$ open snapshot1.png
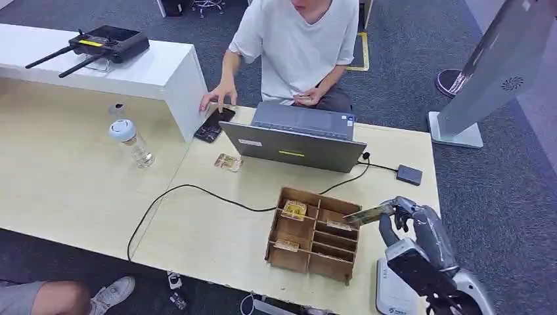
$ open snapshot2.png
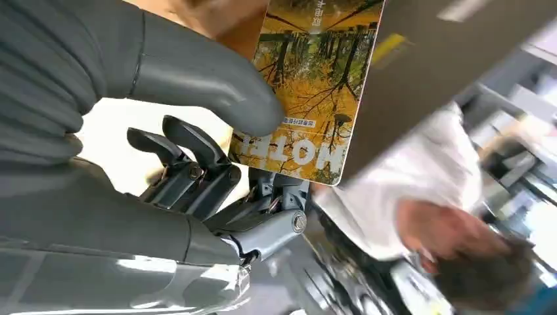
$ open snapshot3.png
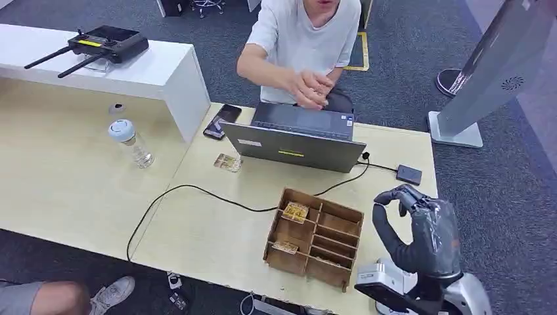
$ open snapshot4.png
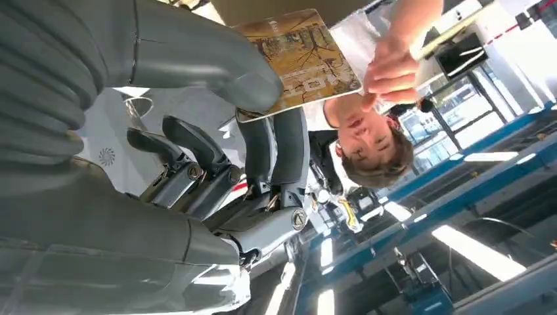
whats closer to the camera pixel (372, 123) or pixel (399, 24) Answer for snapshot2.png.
The nearer one is pixel (372, 123).

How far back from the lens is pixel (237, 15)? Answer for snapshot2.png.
I'd estimate 35.3cm.

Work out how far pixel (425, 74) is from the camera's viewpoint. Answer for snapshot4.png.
It's about 280.0cm away.

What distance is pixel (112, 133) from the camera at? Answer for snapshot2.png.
About 37.4cm.

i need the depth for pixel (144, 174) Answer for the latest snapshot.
It's 138.0cm away.

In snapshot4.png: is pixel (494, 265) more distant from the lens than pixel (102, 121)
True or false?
True

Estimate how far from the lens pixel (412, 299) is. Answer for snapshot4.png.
Close to 195.4cm.

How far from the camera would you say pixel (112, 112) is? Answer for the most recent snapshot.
The camera is 145.3cm from pixel (112, 112).

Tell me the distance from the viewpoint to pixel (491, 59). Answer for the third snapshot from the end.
30.2cm or so.

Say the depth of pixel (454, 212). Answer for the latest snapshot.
Maybe 380.9cm.

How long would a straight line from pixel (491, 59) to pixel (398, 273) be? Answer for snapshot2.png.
I'd say 180.4cm.

